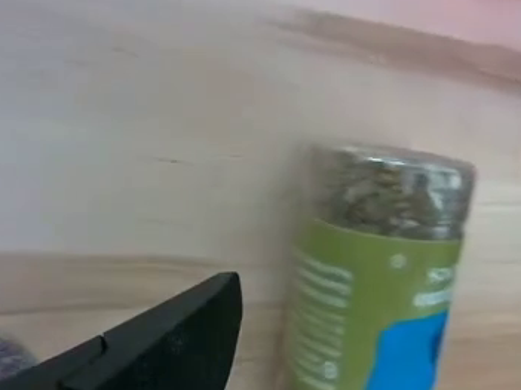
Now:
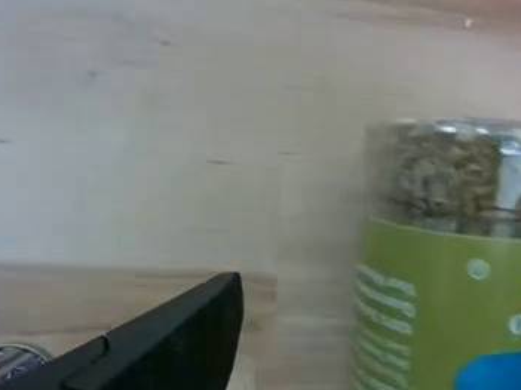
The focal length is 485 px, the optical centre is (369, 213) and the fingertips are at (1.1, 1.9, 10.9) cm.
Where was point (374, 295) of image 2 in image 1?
[315, 279]
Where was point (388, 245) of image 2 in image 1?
[331, 242]
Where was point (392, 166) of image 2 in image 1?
[335, 183]
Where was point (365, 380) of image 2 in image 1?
[307, 343]
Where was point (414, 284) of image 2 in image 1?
[351, 271]
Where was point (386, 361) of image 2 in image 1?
[325, 327]
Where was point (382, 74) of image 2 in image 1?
[314, 98]
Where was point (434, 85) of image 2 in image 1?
[354, 110]
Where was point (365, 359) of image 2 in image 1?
[307, 327]
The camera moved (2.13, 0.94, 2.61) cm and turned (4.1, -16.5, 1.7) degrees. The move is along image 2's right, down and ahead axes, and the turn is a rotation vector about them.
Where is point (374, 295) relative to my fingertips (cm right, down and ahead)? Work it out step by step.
Match in image 1: (315, 279)
Lens distortion: small
Corrected for the turn = (315, 279) rotated by (-4.1, 16.5, -1.7) degrees = (459, 315)
Shift in x = 459 - 374 = 85 px
Pixels from centre = 459 - 369 = 90 px
Depth = (focal length * move right - pixels from centre * move ahead) / shift = (485 * 2.13 - 90 * 2.61) / 85 = (1033.05 - 234.9) / 85 = 798.15 / 85 = 9.4 cm
Right of the camera = (x - centre x) * depth / focal length = (374 - 369) * 9.4 / 485 = 0.1 cm
Down from the camera = (y - centre y) * depth / focal length = (295 - 213) * 9.4 / 485 = 1.6 cm
Offset = (right, down, depth) - fingertips = (0.1, 1.6, 9.4) - (1.1, 1.9, 10.9) = (-1.0, -0.3, -1.5) cm
Between the fingers? yes
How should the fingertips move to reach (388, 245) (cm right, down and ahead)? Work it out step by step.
Match in image 1: (331, 242)
Lens distortion: small
Corrected for the turn = (331, 242) rotated by (-4.1, 16.5, -1.7) degrees = (474, 277)
Shift in x = 474 - 388 = 86 px
Pixels from centre = 474 - 369 = 105 px
Depth = (focal length * move right - pixels from centre * move ahead) / shift = (485 * 2.13 - 105 * 2.61) / 86 = (1033.05 - 274.05) / 86 = 759 / 86 = 8.8 cm
Right of the camera = (x - centre x) * depth / focal length = (388 - 369) * 8.8 / 485 = 0.3 cm
Down from the camera = (y - centre y) * depth / focal length = (245 - 213) * 8.8 / 485 = 0.6 cm
Offset = (right, down, depth) - fingertips = (0.3, 0.6, 8.8) - (1.1, 1.9, 10.9) = (-0.8, -1.3, -2.1) cm
Between the fingers? no
